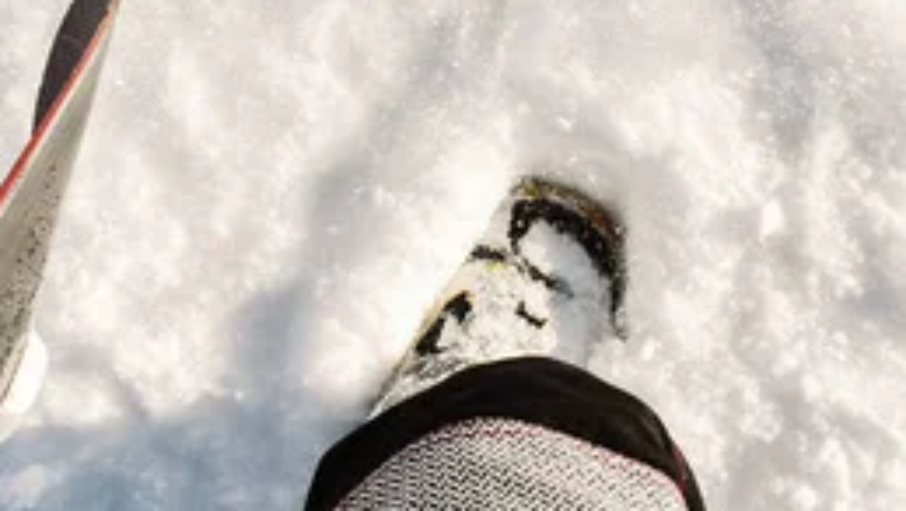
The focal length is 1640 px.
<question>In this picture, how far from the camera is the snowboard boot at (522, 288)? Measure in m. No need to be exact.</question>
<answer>0.90 m.</answer>
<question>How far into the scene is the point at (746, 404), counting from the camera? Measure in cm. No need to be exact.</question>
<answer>89 cm.</answer>
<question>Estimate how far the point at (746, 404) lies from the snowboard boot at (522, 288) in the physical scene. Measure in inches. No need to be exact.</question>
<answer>5 in.</answer>
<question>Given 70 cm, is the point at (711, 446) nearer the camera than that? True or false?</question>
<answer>False.</answer>
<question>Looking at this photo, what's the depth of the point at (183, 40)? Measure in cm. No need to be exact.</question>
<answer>93 cm.</answer>
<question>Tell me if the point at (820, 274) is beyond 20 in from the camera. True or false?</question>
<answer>True.</answer>
